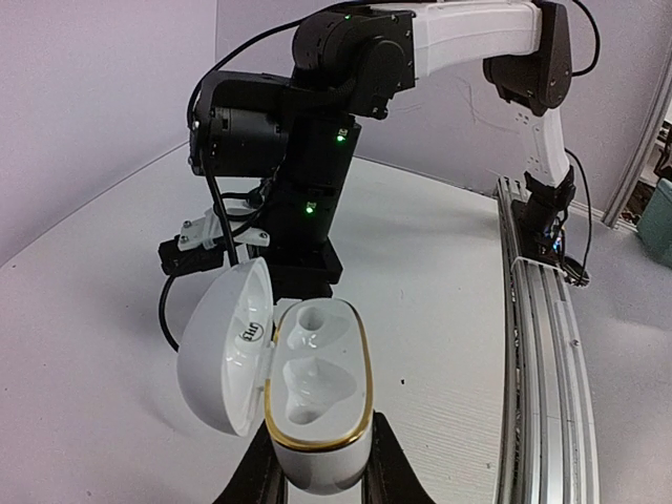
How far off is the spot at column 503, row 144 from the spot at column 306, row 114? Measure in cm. 65.5
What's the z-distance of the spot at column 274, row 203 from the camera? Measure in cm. 25.8
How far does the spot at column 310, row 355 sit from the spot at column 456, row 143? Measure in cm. 77.2
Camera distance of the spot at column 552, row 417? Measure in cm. 31.0
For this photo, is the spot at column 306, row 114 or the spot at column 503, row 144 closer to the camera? spot at column 306, row 114
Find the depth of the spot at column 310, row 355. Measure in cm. 8.0
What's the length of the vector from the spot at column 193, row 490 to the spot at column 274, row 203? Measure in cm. 24.9
